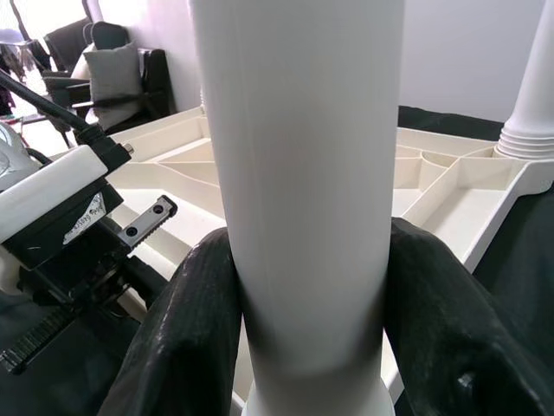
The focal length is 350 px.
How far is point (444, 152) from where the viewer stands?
0.387m

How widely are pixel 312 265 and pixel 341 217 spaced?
0.010 m

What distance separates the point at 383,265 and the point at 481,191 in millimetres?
335

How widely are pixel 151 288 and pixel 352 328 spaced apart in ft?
0.540

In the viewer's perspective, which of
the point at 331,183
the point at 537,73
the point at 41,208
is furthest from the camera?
the point at 537,73

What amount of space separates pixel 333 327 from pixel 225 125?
0.045m

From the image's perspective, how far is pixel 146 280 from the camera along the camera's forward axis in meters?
0.207

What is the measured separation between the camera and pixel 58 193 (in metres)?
0.136

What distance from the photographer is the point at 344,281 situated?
0.217ft

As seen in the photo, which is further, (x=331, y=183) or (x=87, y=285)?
(x=87, y=285)

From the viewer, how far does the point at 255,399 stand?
0.280 feet

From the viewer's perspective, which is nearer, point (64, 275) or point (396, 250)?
point (396, 250)

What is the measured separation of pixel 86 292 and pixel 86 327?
1.00 inches

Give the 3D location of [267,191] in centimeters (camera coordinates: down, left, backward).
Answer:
(-0.2, 0.2, -6.1)

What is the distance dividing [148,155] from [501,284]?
457 mm

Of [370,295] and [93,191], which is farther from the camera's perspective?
[93,191]

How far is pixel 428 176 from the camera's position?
36.0cm

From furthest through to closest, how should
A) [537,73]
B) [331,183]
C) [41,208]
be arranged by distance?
[537,73]
[41,208]
[331,183]

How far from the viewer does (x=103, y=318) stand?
187 mm

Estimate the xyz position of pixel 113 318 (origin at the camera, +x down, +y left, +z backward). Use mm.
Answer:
(63, 91, -189)

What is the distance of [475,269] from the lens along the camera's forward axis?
0.875 ft

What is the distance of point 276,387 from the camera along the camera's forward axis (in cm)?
7.9

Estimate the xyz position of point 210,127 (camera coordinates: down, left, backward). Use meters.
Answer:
(-0.014, 0.013, -0.065)
